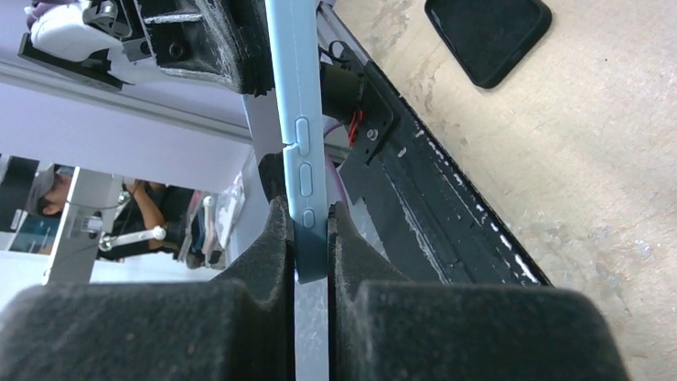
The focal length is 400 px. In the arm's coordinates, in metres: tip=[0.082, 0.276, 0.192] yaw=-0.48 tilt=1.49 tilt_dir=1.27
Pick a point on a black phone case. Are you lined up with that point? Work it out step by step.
Black phone case: pixel (489, 18)
Where the gripper would land, going straight down: (610, 262)
Gap right in the picture ≈ -0.026 m
Gap up in the picture ≈ 0.214 m
Picture right, in the arm's axes = (cos(yaw), sin(yaw)) = (cos(-0.48), sin(-0.48)) = (0.887, -0.462)
Picture up, in the arm's axes = (-sin(yaw), cos(yaw)) = (0.462, 0.887)
Move = gap right * picture right + gap up * picture up = -0.026 * (0.887, -0.462) + 0.214 * (0.462, 0.887) = (0.076, 0.202) m
Goal = tip + move = (0.082, 0.276) + (0.076, 0.202) = (0.158, 0.478) m
Length of the move = sqrt(0.076^2 + 0.202^2) = 0.216 m
Lined up (within 0.02 m)? 0.216 >= 0.02, so no
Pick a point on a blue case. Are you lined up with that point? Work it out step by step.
Blue case: pixel (293, 87)
Where the gripper would land, going straight down: (610, 262)
Gap right in the picture ≈ 0.053 m (measured in the arm's xy plane; from this camera angle, the point appears left of the landing spot)
Gap up in the picture ≈ 0.007 m
Picture right, in the arm's axes = (cos(yaw), sin(yaw)) = (cos(-0.48), sin(-0.48)) = (0.887, -0.462)
Picture up, in the arm's axes = (-sin(yaw), cos(yaw)) = (0.462, 0.887)
Move = gap right * picture right + gap up * picture up = 0.053 * (0.887, -0.462) + 0.007 * (0.462, 0.887) = (0.050, -0.018) m
Goal = tip + move = (0.082, 0.276) + (0.050, -0.018) = (0.132, 0.258) m
Length of the move = sqrt(0.050^2 + (-0.018)^2) = 0.053 m
Lined up (within 0.02 m)? 0.053 >= 0.02, so no
